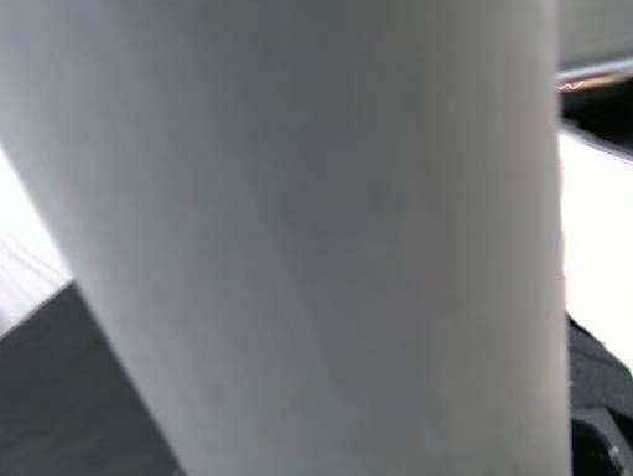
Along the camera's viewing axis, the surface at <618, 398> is 6 cm out.
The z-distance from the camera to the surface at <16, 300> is 51 cm.
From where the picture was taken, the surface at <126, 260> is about 5 cm away.
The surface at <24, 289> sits 53 cm from the camera.
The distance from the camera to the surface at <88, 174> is 4 cm.
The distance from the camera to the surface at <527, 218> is 5 cm.
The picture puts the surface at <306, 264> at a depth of 4 cm.
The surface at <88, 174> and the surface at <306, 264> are 2 cm apart.
